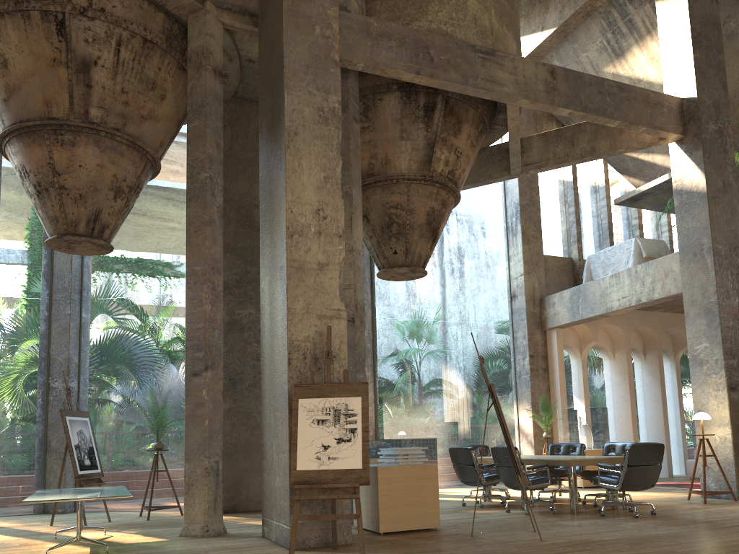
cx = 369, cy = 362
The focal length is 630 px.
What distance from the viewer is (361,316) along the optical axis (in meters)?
8.21

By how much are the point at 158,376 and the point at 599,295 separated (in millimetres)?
31739

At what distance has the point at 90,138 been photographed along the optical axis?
775cm

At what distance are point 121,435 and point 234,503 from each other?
30613 millimetres

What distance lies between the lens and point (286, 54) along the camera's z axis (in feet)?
21.5

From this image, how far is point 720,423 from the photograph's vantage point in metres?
9.44

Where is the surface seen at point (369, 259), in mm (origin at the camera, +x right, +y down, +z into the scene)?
(7, -2123, 13016)

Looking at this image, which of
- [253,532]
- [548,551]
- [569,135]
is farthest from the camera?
[569,135]

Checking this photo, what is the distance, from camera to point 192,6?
7.76m

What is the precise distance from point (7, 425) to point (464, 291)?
3679 cm

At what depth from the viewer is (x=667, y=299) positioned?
36.2ft

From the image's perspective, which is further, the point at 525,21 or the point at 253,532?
the point at 525,21

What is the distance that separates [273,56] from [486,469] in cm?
603

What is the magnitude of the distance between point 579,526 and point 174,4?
778 cm

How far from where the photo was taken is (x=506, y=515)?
8.19 meters

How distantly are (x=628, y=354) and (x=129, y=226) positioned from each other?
131 feet

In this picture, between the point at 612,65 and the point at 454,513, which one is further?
the point at 612,65

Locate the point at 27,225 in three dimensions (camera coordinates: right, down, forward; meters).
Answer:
(-22.26, -8.95, 41.32)

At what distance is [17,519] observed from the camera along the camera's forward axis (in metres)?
9.51

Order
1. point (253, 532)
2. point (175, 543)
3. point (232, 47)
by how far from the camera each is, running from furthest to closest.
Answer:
point (232, 47) → point (253, 532) → point (175, 543)

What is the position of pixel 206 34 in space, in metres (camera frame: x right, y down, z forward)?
(-2.00, -4.02, 7.75)

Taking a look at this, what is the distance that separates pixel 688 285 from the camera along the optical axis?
395 inches

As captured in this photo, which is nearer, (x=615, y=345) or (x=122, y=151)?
(x=122, y=151)
